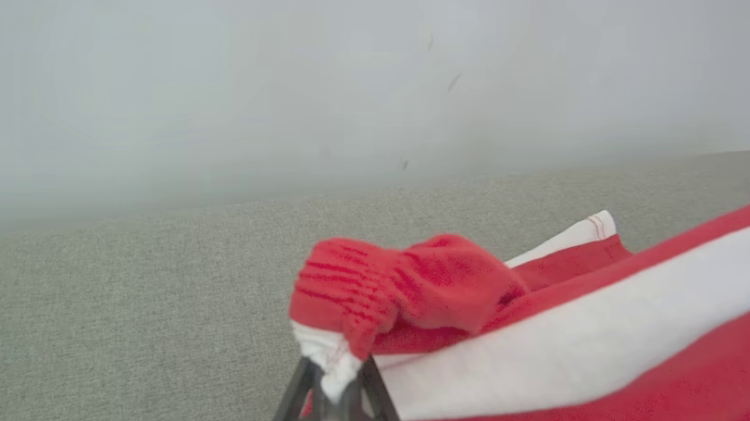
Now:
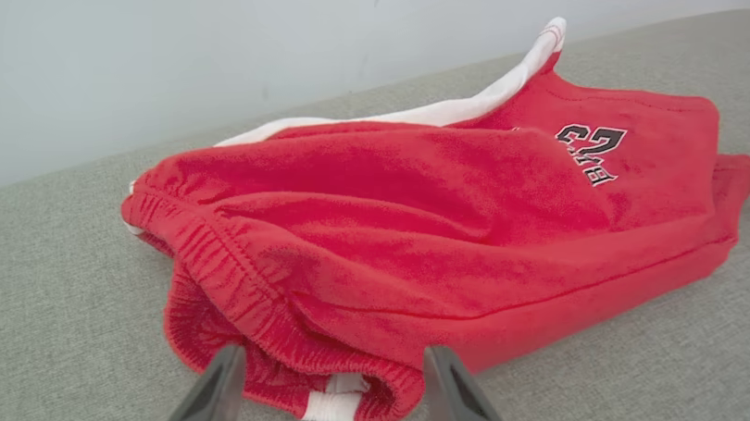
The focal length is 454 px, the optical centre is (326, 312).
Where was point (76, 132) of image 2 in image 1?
[137, 164]
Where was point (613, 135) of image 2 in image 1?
hidden
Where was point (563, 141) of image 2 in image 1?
hidden
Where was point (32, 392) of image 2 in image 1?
out of view
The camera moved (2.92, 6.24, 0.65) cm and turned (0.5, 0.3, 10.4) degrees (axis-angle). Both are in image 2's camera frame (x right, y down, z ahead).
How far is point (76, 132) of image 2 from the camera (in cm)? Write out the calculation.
In image 1: (137, 164)
Lens distortion: small
Without the rotation = (137, 164) rotated by (-0.5, -0.3, -10.4) degrees = (111, 205)
Disparity in y = 205 - 132 = 73 px
Pixels from centre = 205 - 312 = -107 px
Depth = (focal length × move down - pixels from centre × move ahead) / disparity = (454 × 6.24 - (-107) × 0.65) / 73 = (2832.96 - (-69.55)) / 73 = 2902.51 / 73 = 39.8 cm
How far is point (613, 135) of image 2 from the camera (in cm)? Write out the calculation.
In image 1: hidden, so can't triangulate
Depth by eye ≈ 23.5 cm
